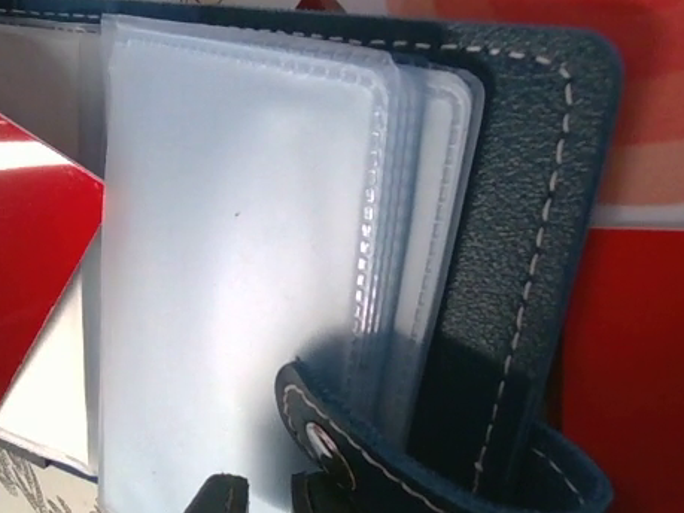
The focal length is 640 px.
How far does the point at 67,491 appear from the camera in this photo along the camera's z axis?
6.47 inches

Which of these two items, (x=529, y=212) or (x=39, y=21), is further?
(x=39, y=21)

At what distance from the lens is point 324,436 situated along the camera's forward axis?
8.2 cm

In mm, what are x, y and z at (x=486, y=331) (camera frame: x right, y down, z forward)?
(16, 8, 73)

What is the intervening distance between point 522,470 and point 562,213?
0.030m

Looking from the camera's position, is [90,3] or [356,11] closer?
[356,11]

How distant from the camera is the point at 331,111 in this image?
75mm

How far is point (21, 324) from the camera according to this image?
122mm

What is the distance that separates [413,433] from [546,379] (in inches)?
0.73

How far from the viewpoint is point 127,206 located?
0.336ft

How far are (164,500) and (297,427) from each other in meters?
0.045

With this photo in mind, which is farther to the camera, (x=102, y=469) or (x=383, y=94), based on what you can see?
(x=102, y=469)

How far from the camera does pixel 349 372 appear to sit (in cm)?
8.2

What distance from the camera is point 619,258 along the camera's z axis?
0.225ft

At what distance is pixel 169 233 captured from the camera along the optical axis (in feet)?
0.321

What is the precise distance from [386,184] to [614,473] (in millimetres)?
40

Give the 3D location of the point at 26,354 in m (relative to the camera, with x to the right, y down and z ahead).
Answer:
(-0.066, 0.020, 0.127)

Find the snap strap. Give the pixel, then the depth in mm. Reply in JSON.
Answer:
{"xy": [437, 495], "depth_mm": 70}
